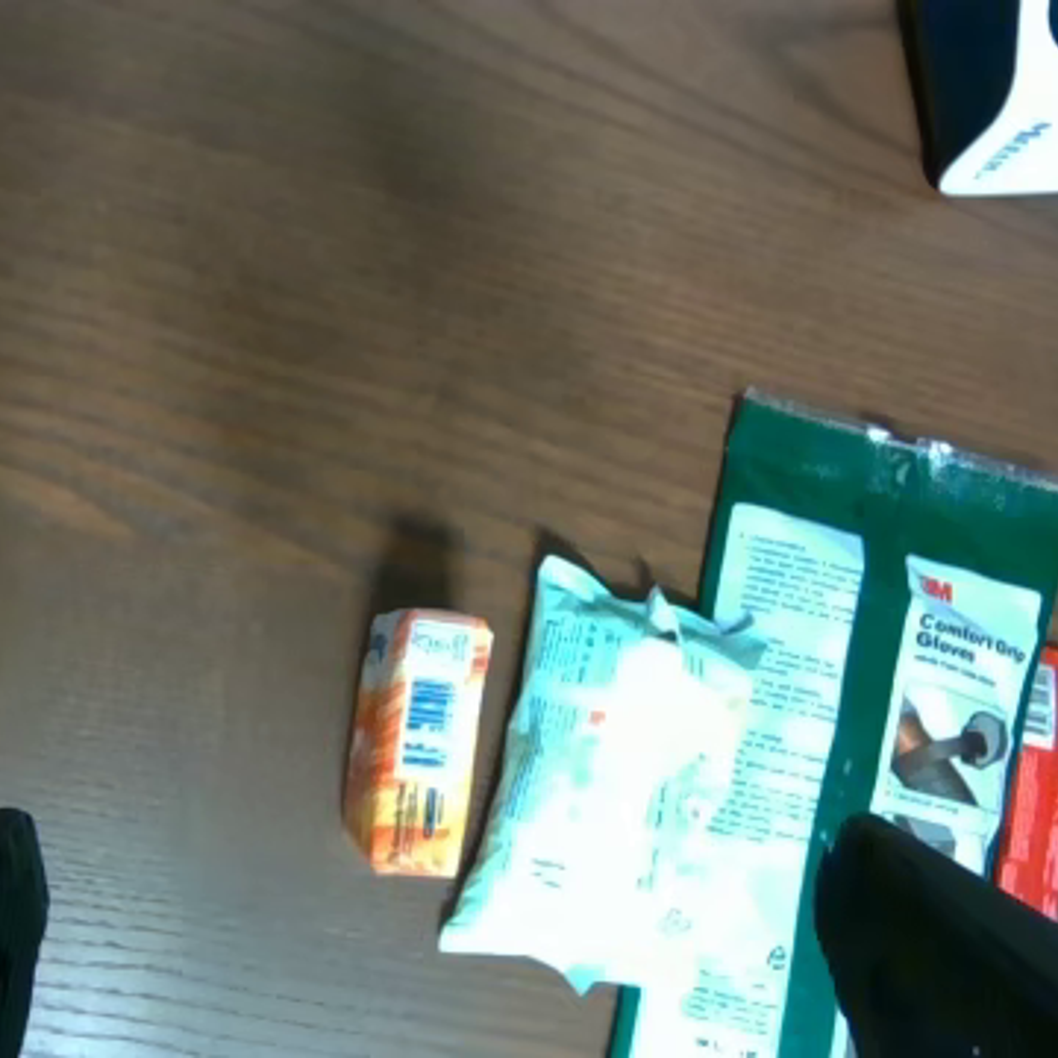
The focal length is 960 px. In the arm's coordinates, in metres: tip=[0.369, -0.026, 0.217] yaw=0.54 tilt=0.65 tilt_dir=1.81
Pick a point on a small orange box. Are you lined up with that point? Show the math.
Small orange box: at (427, 656)
Going straight down, the gripper lands at: (267, 740)
Offset right in the picture ≈ 0.041 m
Offset up in the picture ≈ 0.027 m
Picture right, in the arm's axes = (cos(yaw), sin(yaw)) = (cos(0.54), sin(0.54)) = (0.858, 0.514)
Picture up, in the arm's axes = (-sin(yaw), cos(yaw)) = (-0.514, 0.858)
Move = offset right * picture right + offset up * picture up = 0.041 * (0.858, 0.514) + 0.027 * (-0.514, 0.858) = (0.021, 0.044) m
Goal = tip + move = (0.369, -0.026) + (0.021, 0.044) = (0.390, 0.018) m
Distance to move = sqrt(0.021^2 + 0.044^2) = 0.049 m
Lined up (within 0.02 m)? 0.049 >= 0.02, so no
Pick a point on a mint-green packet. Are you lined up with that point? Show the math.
Mint-green packet: at (891, 542)
Going straight down, the gripper lands at: (267, 740)
Offset right in the picture ≈ 0.227 m
Offset up in the picture ≈ 0.073 m
Picture right, in the arm's axes = (cos(yaw), sin(yaw)) = (cos(0.54), sin(0.54)) = (0.858, 0.514)
Picture up, in the arm's axes = (-sin(yaw), cos(yaw)) = (-0.514, 0.858)
Move = offset right * picture right + offset up * picture up = 0.227 * (0.858, 0.514) + 0.073 * (-0.514, 0.858) = (0.157, 0.179) m
Goal = tip + move = (0.369, -0.026) + (0.157, 0.179) = (0.526, 0.153) m
Distance to move = sqrt(0.157^2 + 0.179^2) = 0.238 m
Lined up (within 0.02 m)? 0.238 >= 0.02, so no
